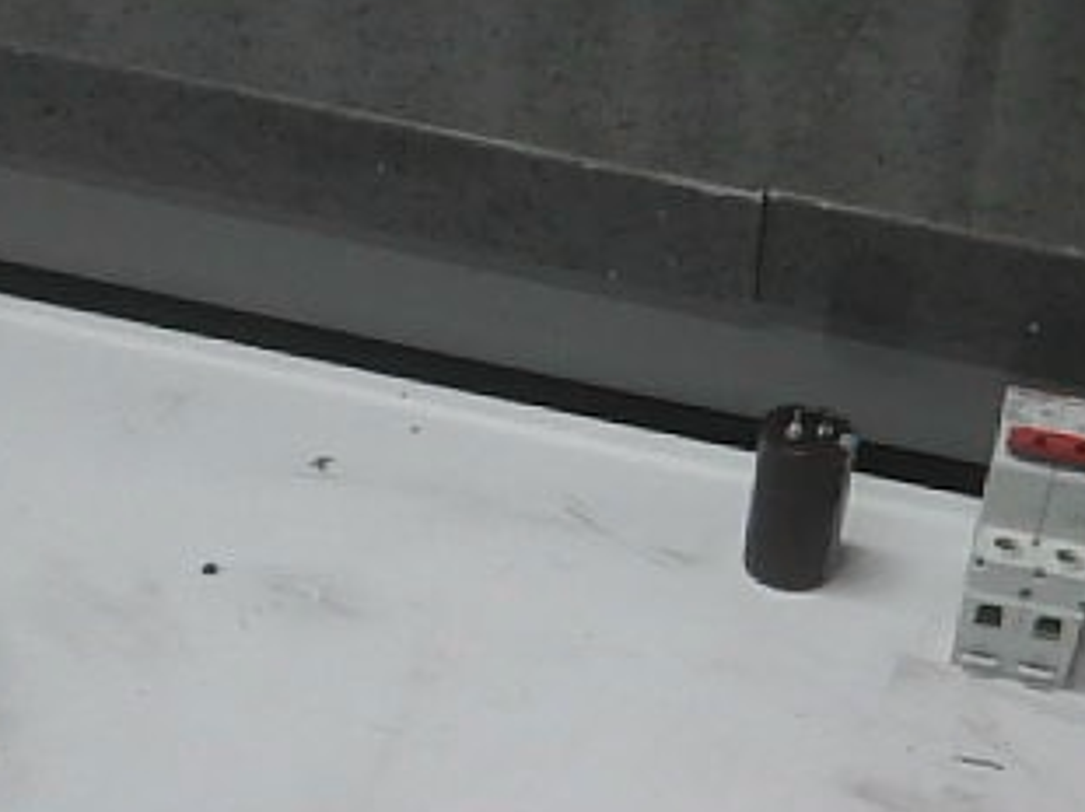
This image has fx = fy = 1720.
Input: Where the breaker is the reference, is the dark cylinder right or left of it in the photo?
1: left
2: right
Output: 1
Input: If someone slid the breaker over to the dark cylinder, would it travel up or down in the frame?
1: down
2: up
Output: 2
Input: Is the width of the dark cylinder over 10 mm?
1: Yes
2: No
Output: 1
